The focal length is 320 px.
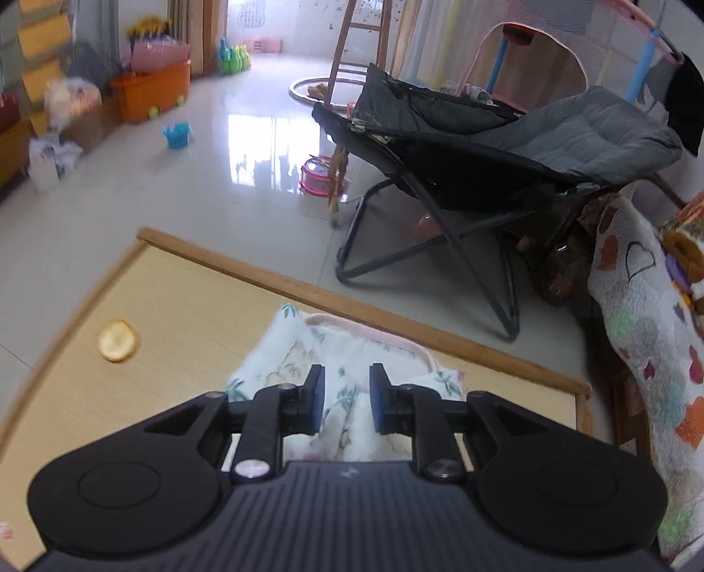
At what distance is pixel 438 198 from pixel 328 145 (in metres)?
1.032

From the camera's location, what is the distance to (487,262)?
1080mm

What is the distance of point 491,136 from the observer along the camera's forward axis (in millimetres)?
846

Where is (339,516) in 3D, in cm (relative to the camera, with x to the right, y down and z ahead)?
(-0.1, 3.6, 4.4)

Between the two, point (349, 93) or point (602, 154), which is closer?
point (602, 154)

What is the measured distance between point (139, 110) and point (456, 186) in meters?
1.896

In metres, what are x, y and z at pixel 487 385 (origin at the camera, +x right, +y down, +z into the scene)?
(0.120, 0.078, 0.255)

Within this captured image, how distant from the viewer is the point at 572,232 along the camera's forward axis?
2.971 ft

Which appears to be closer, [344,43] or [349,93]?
[344,43]

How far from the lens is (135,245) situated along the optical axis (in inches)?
11.56

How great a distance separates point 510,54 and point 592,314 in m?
1.905

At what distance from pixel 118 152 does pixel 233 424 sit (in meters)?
1.847

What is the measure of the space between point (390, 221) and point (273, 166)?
0.574 meters

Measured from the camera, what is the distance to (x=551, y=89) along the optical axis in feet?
5.608

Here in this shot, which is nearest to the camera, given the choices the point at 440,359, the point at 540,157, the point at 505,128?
the point at 440,359

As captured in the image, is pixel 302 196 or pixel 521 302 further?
pixel 302 196

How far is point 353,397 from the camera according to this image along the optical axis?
0.698 ft

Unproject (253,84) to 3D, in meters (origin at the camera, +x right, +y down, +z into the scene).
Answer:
(-0.718, -1.602, 2.051)

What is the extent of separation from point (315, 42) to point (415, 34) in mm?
2291

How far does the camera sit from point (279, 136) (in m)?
1.483

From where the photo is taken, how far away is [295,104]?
182.7cm

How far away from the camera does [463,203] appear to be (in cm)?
63.9

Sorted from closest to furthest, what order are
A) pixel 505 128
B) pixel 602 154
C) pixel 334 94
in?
1. pixel 602 154
2. pixel 505 128
3. pixel 334 94
